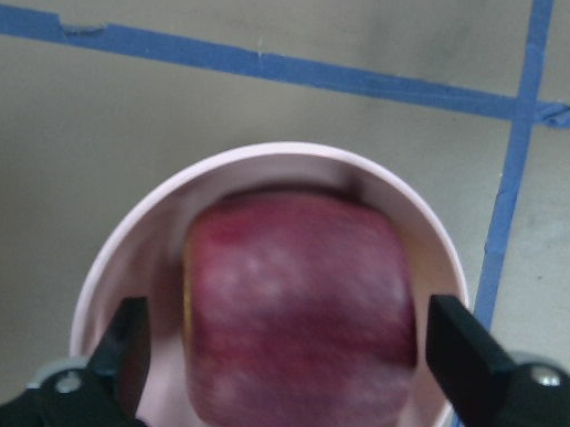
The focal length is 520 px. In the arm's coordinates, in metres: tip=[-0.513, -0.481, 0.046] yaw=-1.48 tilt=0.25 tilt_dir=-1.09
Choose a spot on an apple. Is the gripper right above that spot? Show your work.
Apple: at (301, 347)
Going straight down, the gripper lands at: (287, 318)
Offset right in the picture ≈ -0.001 m
Offset up in the picture ≈ -0.002 m
Picture right, in the arm's axes = (cos(yaw), sin(yaw)) = (cos(-1.48), sin(-1.48)) = (0.091, -0.996)
Picture up, in the arm's axes = (-sin(yaw), cos(yaw)) = (0.996, 0.091)
Move = offset right × picture right + offset up × picture up = -0.001 × (0.091, -0.996) + (-0.002) × (0.996, 0.091) = (-0.002, 0.001) m
Goal = tip + move = (-0.513, -0.481) + (-0.002, 0.001) = (-0.515, -0.480) m
Distance to move = √((-0.002)² + 0.001²) = 0.002 m
Lined up (within 0.02 m)? 0.002 < 0.02, so yes
